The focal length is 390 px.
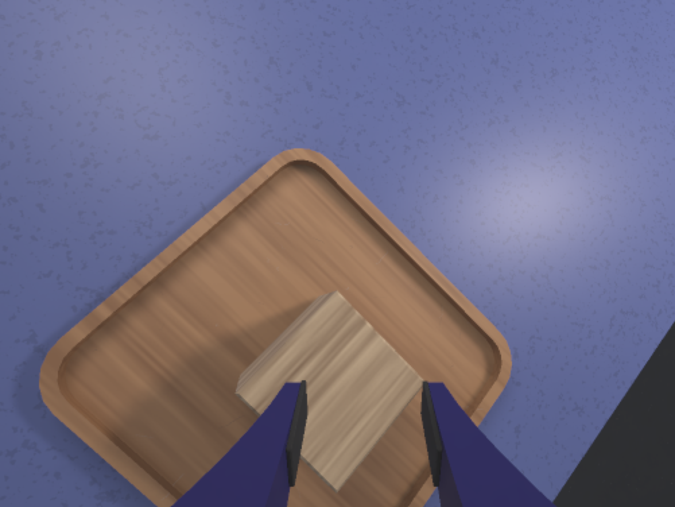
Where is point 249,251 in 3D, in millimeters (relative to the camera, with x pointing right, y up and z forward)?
(-44, 1, 205)

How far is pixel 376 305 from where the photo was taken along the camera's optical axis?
214mm

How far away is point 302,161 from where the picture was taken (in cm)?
21.2

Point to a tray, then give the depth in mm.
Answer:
(229, 310), 199 mm

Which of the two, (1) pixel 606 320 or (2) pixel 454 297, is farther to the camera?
(1) pixel 606 320

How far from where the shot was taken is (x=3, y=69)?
19.9 cm

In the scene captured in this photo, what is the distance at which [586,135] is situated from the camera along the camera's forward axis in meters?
0.264

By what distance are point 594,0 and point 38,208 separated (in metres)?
0.391

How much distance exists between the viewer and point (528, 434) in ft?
0.730

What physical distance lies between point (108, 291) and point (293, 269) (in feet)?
0.280

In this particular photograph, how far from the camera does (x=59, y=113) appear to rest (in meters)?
0.201

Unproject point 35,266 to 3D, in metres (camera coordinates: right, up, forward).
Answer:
(-0.135, -0.005, 0.190)

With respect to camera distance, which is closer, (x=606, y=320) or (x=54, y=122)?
(x=54, y=122)

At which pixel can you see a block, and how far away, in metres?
(337, 384), 0.152 metres

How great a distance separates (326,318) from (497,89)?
0.202 metres

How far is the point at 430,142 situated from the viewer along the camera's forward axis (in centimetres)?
23.9

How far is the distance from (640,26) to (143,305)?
1.321 feet

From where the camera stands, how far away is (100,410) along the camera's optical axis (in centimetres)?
18.3
